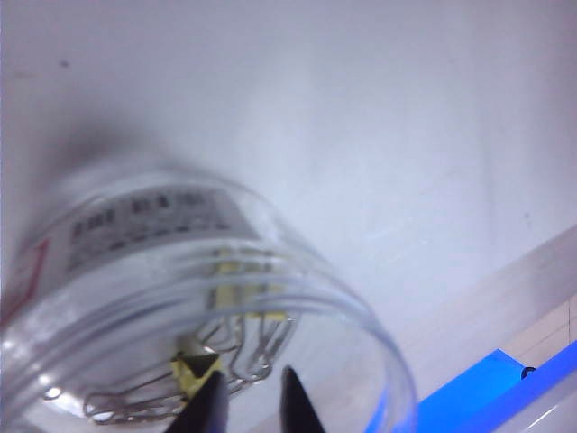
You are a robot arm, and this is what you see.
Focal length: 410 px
The side offset from the fingertips to the yellow clip at pixel (x=193, y=372) works out to 0.024 m to the left.
For the fingertips to be even with the yellow clip at pixel (x=193, y=372), the arm must advance 0.027 m.
